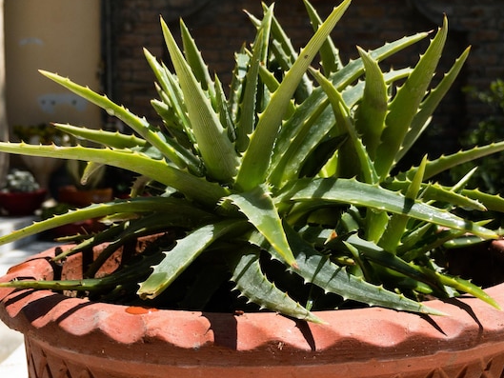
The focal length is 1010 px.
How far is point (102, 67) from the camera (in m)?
2.949
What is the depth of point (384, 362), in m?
0.974
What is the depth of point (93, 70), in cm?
301.4
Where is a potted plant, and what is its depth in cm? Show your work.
Location: (40, 162)
Endpoints: (35, 125), (48, 189)
Size in pixels = √((48 - 35)² + (189 - 125)²) = 65 px
True size ≈ 19.4 cm
Distance = focal length × true size / size in pixels = 1010 × 19.4 / 65 = 301.4 cm
